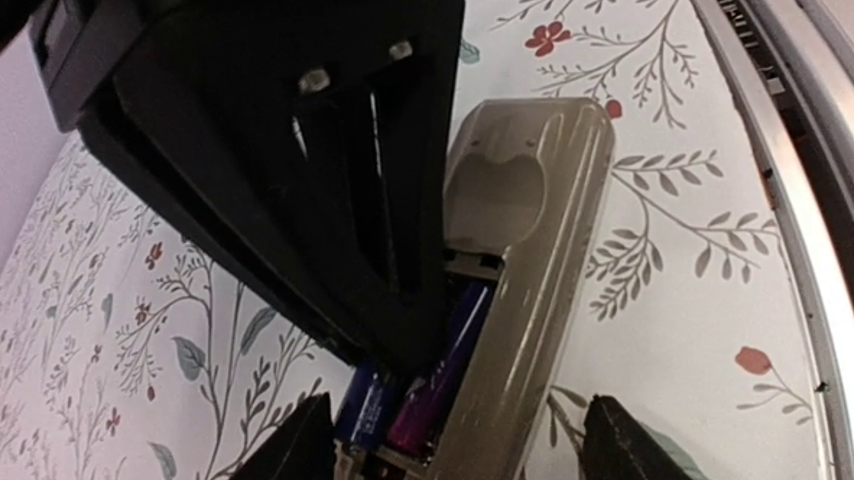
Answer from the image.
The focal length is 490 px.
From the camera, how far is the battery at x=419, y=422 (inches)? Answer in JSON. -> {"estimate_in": 3.7}
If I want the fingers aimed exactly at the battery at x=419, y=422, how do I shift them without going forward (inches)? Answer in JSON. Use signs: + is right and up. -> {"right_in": -0.3, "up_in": 0.0}
